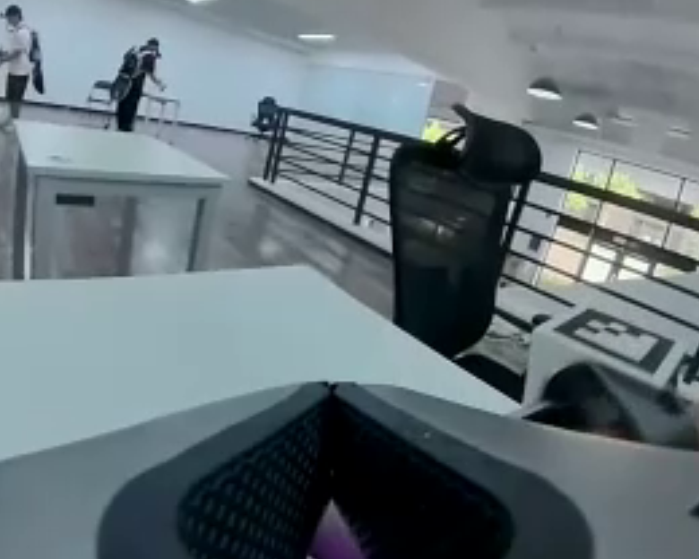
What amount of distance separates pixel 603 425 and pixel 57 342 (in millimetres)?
458

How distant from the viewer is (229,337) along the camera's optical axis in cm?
49.6

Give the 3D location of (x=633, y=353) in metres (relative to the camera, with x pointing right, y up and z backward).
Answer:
(0.138, -0.041, -0.183)

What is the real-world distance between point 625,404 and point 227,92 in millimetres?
5970

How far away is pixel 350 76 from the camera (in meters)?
5.042

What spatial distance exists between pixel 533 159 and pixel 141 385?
3.390 feet

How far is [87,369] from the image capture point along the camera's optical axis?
1.183 ft

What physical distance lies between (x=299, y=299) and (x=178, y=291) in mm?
185

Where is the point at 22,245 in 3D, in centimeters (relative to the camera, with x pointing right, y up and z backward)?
(-134.1, 8.2, -139.8)

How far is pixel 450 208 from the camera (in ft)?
3.256

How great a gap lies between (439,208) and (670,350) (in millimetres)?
810

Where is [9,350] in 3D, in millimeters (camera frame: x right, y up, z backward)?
(-328, -85, -331)

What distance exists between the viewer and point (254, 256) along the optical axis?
2785 mm

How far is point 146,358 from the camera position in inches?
16.08

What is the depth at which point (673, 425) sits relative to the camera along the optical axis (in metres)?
0.143

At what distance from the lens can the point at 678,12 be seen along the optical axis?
3.547 metres

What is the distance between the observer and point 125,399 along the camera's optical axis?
35.1cm

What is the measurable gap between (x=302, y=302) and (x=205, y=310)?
0.160 meters
